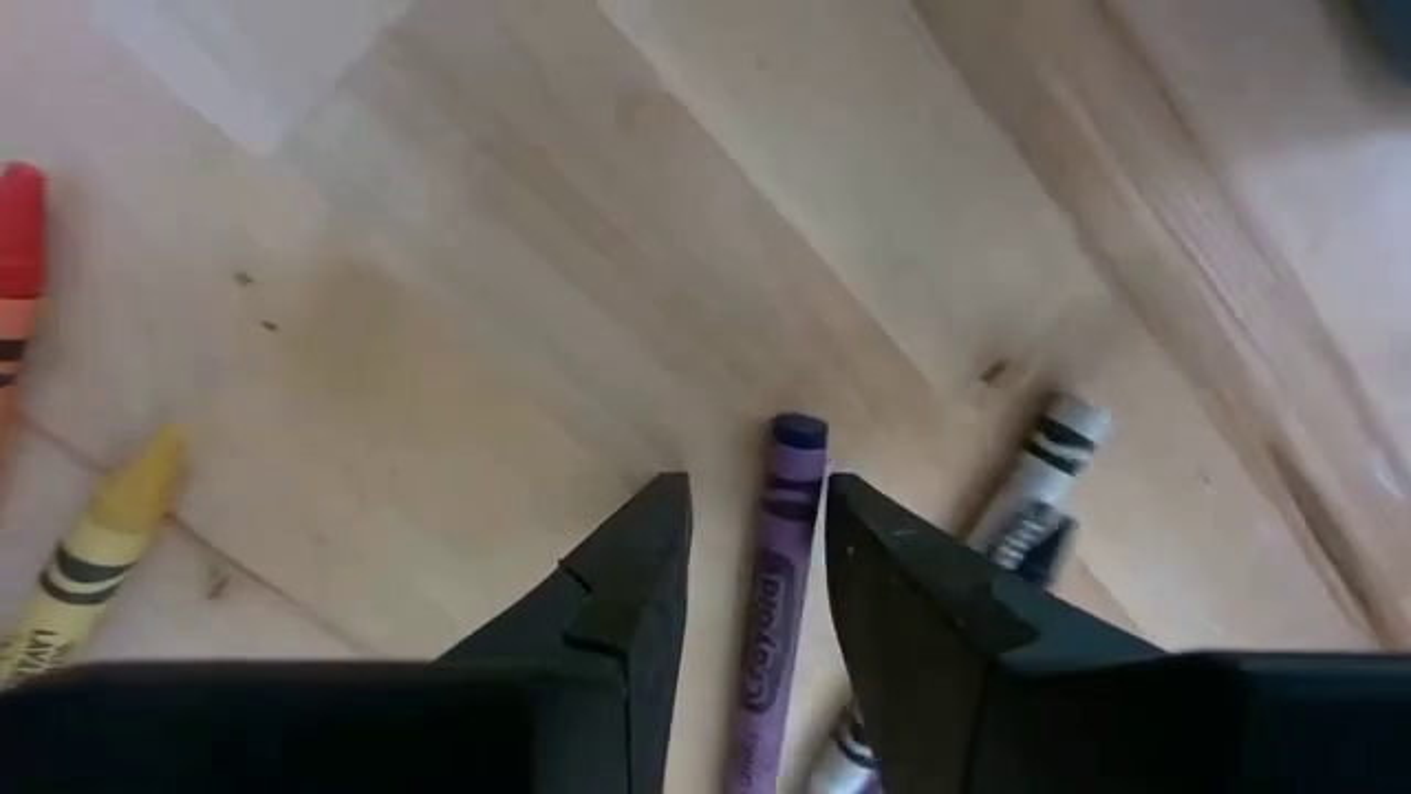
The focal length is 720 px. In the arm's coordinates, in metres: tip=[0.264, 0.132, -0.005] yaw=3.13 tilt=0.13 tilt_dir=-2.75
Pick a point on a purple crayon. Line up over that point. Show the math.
Purple crayon: at (779, 565)
Going straight down, the gripper lands at: (769, 516)
Offset right in the image ≈ 0.002 m
Offset up in the image ≈ -0.008 m
Image right, in the arm's axes = (cos(yaw), sin(yaw)) = (cos(3.13), sin(3.13)) = (-1.000, 0.012)
Image up, in the arm's axes = (-sin(yaw), cos(yaw)) = (-0.012, -1.000)
Move = offset right × image right + offset up × image up = 0.002 × (-1.000, 0.012) + (-0.008) × (-0.012, -1.000) = (-0.002, 0.008) m
Target = tip + move = (0.264, 0.132) + (-0.002, 0.008) = (0.262, 0.140) m
Distance to move = √((-0.002)² + 0.008²) = 0.008 m
Lined up before the move (within 0.02 m)? 0.008 < 0.02, so yes
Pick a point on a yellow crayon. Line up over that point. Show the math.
Yellow crayon: at (93, 541)
Going straight down, the gripper lands at: (769, 516)
Offset right in the image ≈ -0.090 m
Offset up in the image ≈ 0.005 m, ignoring height (the point only appears below the landing spot because of the viewpoint)
Image right, in the arm's axes = (cos(yaw), sin(yaw)) = (cos(3.13), sin(3.13)) = (-1.000, 0.012)
Image up, in the arm's axes = (-sin(yaw), cos(yaw)) = (-0.012, -1.000)
Move = offset right × image right + offset up × image up = -0.090 × (-1.000, 0.012) + 0.005 × (-0.012, -1.000) = (0.090, -0.006) m
Target = tip + move = (0.264, 0.132) + (0.090, -0.006) = (0.354, 0.126) m
Distance to move = √(0.090² + (-0.006)²) = 0.090 m
Lined up before the move (within 0.02 m)? 0.090 ≥ 0.02, so no
